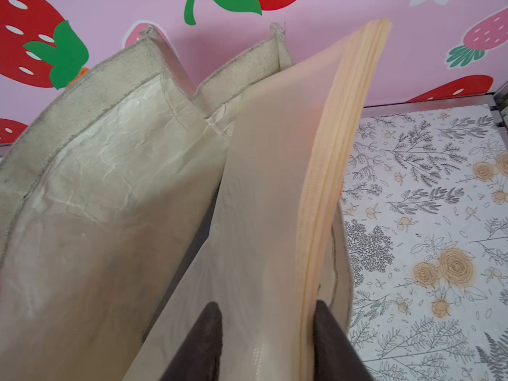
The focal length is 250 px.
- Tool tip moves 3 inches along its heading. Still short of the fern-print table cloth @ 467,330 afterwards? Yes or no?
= yes
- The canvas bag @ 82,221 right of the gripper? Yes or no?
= no
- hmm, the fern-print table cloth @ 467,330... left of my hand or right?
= right
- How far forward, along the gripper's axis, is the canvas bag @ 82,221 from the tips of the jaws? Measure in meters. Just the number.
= 0.141
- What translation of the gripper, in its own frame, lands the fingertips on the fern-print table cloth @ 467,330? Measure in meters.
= right by 0.250, down by 0.209, forward by 0.136
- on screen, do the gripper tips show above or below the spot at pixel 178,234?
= below
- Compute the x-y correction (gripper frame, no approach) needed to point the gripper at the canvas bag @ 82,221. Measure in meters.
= left by 0.182, down by 0.062
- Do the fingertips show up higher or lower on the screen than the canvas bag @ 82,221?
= lower
